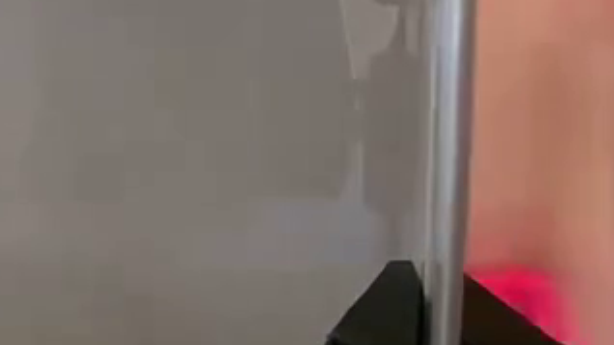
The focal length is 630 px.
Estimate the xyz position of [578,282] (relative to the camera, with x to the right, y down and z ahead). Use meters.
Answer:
(0.140, 0.057, 0.309)

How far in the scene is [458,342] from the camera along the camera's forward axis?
7.6 centimetres

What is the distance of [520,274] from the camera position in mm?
317

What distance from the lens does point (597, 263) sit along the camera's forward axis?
30.4 centimetres

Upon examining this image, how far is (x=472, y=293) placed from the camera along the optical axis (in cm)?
8.8

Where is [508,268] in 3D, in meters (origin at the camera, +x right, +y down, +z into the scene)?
(0.107, 0.051, 0.320)

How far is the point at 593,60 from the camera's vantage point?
290 millimetres

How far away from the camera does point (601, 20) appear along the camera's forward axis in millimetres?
286

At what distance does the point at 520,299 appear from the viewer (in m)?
0.318

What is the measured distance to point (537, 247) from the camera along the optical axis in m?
0.314

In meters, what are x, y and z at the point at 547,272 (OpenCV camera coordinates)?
(0.126, 0.053, 0.314)

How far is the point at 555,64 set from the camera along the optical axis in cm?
29.7
